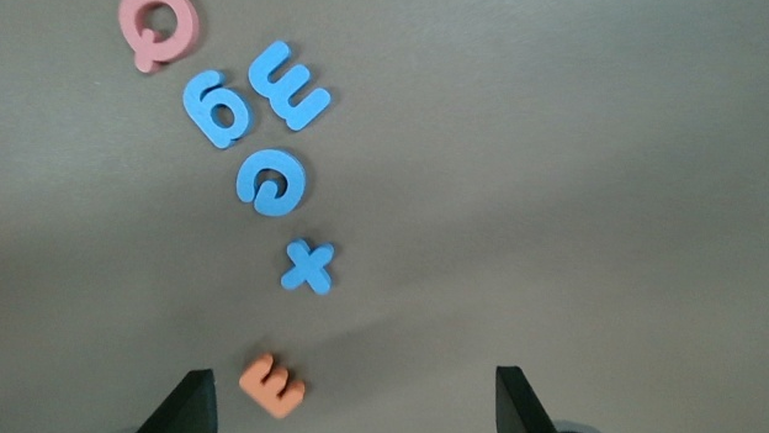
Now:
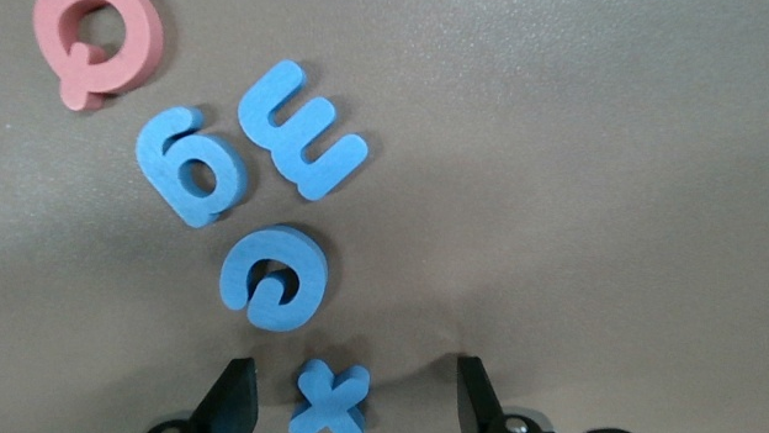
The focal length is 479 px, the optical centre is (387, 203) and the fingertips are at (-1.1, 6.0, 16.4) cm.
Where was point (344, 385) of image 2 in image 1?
[317, 251]
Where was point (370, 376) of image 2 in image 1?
[334, 247]
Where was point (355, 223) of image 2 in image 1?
[323, 147]
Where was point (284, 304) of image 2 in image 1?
[277, 198]
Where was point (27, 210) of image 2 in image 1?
[108, 139]
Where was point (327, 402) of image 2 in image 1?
[305, 264]
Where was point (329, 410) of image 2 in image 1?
[307, 268]
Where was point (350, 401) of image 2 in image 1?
[321, 263]
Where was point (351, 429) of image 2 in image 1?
[321, 280]
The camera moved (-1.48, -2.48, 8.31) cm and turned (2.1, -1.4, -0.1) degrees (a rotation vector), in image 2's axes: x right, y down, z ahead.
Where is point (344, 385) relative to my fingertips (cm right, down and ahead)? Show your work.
Match in image 1: (317, 251)
Lens distortion: small
Corrected for the turn = (317, 251) rotated by (-2.1, 1.4, 0.1) degrees = (329, 269)
Shift in y = 269 - 385 = -116 px
Pixels from centre = 269 - 203 = 66 px
Depth = (focal length * move down - pixels from centre * move ahead) / shift = (479 * (-2.48) - 66 * 8.31) / (-116) = (-1187.92 - 548.46) / (-116) = -1736.38 / (-116) = 15.0 cm
Right of the camera = (x - centre x) * depth / focal length = (344 - 387) * 15.0 / 479 = -1.3 cm
Down from the camera = (y - centre y) * depth / focal length = (385 - 203) * 15.0 / 479 = 5.7 cm
Offset = (right, down, depth) - fingertips = (-1.3, 5.7, 15.0) - (-1.1, 6.0, 16.4) = (-0.2, -0.3, -1.4) cm
If I closed now, would that point be between the fingertips? yes
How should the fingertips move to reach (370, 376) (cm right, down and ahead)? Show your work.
Match in image 1: (334, 247)
Lens distortion: small
Corrected for the turn = (334, 247) rotated by (-2.1, 1.4, 0.1) degrees = (346, 265)
Shift in y = 265 - 376 = -111 px
Pixels from centre = 265 - 203 = 62 px
Depth = (focal length * move down - pixels from centre * move ahead) / shift = (479 * (-2.48) - 62 * 8.31) / (-111) = (-1187.92 - 515.22) / (-111) = -1703.14 / (-111) = 15.3 cm
Right of the camera = (x - centre x) * depth / focal length = (370 - 387) * 15.3 / 479 = -0.5 cm
Down from the camera = (y - centre y) * depth / focal length = (376 - 203) * 15.3 / 479 = 5.5 cm
Offset = (right, down, depth) - fingertips = (-0.5, 5.5, 15.3) - (-1.1, 6.0, 16.4) = (0.6, -0.5, -1.1) cm
If I closed now, would that point be between the fingertips? yes
